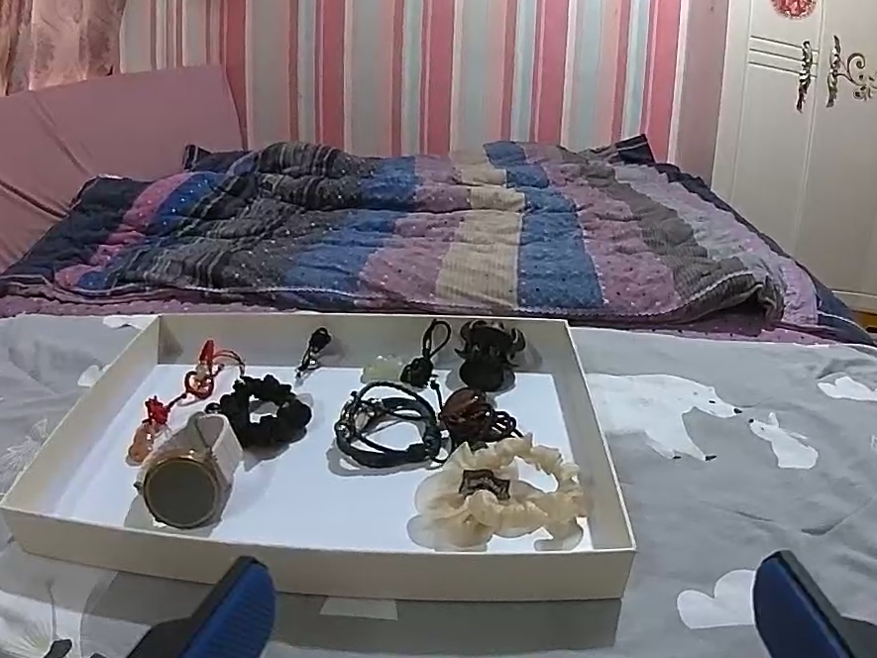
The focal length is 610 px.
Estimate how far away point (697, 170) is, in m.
2.429
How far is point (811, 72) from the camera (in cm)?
200.2
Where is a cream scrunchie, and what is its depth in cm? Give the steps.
Location: (478, 515)
Edge pixels: (494, 443), (504, 535)
Apparent span = sqrt((504 - 494)^2 + (535 - 443)^2) = 93 px
Physical span ≈ 5.0 cm
Distance = focal length * physical span / apparent span = 610 * 5.0 / 93 = 32.8 cm
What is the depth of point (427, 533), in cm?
30.4
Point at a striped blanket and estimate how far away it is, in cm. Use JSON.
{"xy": [510, 229], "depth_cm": 151.1}
